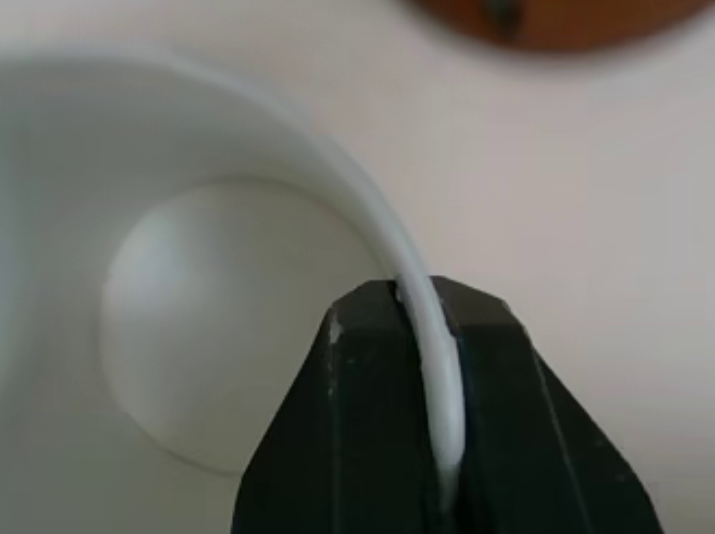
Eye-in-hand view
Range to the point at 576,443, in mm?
Somewhere near 67 mm.

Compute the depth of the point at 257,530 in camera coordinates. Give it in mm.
Its depth is about 62 mm.

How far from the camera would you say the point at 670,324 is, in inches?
Its depth is about 7.8 in.

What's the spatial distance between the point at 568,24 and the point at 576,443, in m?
Roughly 0.160 m in a straight line.

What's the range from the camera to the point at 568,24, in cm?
It's about 20.5 cm away.

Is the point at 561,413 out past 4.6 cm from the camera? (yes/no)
yes

